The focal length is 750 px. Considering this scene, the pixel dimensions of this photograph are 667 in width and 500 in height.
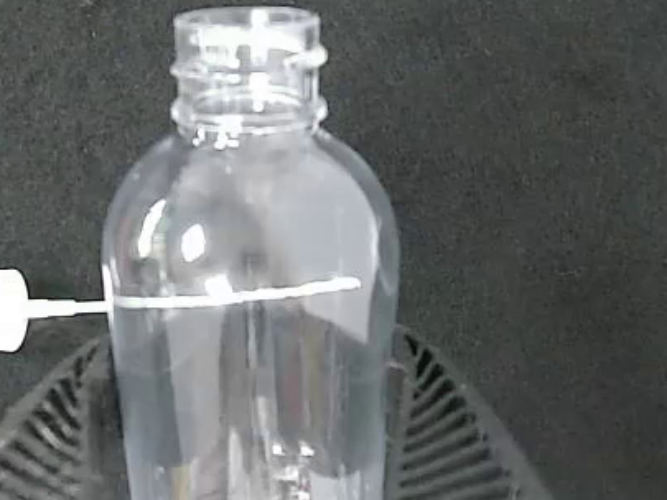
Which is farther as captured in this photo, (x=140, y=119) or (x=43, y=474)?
(x=140, y=119)

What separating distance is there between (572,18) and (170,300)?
0.572 ft

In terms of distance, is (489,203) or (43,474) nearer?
(43,474)

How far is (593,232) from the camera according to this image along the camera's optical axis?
8.76 inches

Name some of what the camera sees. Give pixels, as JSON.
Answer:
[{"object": "bottle", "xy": [247, 204]}]

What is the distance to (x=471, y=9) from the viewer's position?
23.1cm

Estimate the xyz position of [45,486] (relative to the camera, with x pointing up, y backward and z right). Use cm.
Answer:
(-3.1, -9.4, -3.7)

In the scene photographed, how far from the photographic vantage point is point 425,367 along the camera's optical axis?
0.121 meters

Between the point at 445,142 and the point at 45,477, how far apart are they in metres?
0.160

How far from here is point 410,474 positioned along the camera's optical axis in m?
0.098

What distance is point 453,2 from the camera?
0.231 m

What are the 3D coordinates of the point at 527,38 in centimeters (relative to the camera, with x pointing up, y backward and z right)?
(6.3, -23.0, 5.7)

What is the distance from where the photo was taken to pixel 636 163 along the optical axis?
22.6cm

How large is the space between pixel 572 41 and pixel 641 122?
0.031m

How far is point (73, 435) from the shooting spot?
0.338 feet

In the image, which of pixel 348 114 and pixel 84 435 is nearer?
pixel 84 435

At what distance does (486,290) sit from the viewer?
219 millimetres

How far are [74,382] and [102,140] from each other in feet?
0.399
